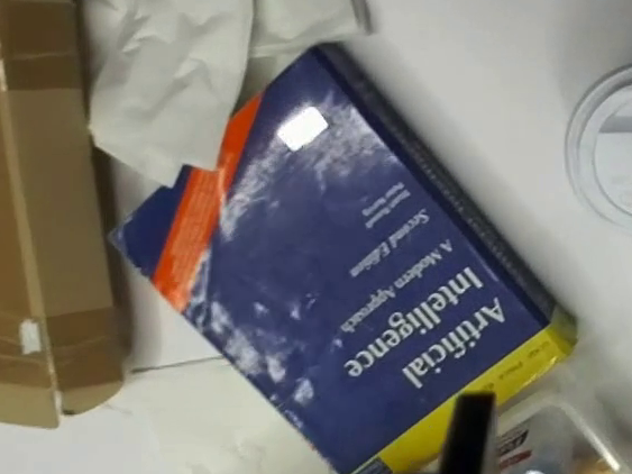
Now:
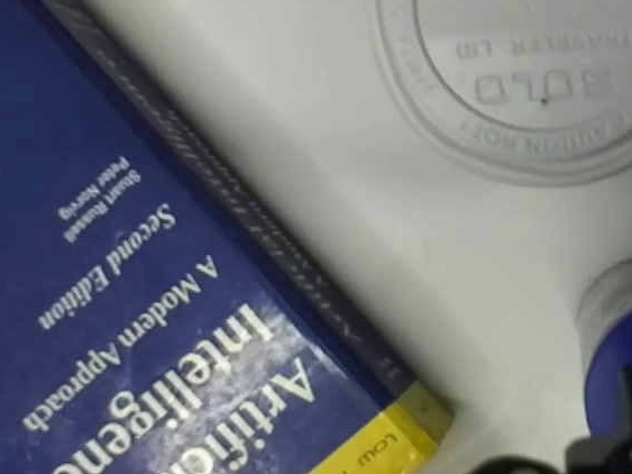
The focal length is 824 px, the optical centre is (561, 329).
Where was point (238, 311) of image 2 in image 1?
[463, 271]
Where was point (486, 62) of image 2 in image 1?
[626, 186]
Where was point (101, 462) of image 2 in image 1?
[383, 350]
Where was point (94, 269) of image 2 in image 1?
[382, 243]
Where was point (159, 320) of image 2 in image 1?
[418, 274]
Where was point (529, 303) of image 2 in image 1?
[625, 260]
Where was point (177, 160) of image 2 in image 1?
[430, 184]
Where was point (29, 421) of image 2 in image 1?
[344, 327]
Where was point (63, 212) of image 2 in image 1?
[365, 212]
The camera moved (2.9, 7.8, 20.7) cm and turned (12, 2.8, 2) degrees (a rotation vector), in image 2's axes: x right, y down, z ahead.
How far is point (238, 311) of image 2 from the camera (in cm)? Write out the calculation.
Same point in image 1: (463, 271)
Lens distortion: small
With the camera's turn undone = (463, 271) rotated by (-12, -2.8, -2) degrees = (422, 449)
Parallax in x = 422 - 238 = 184 px
Pixels from centre = 422 - 561 = -139 px
Depth = (focal length · move right - pixels from centre · move ahead) / parallax = (824 · 2.9 - (-139) · 20.7) / 184 = (2389.6 - (-2877.3)) / 184 = 5266.9 / 184 = 28.6 cm
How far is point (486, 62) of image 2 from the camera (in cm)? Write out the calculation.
Same point in image 1: (626, 186)
Lens distortion: small
With the camera's turn undone = (626, 186) rotated by (-12, -2.8, -2) degrees = (583, 359)
Parallax in y = 359 - 62 = 297 px
Pixels from centre = 359 - 329 = 30 px
Depth = (focal length · move down - pixels from centre · move ahead) / parallax = (824 · 7.8 - 30 · 20.7) / 297 = (6427.2 - 621) / 297 = 5806.2 / 297 = 19.5 cm
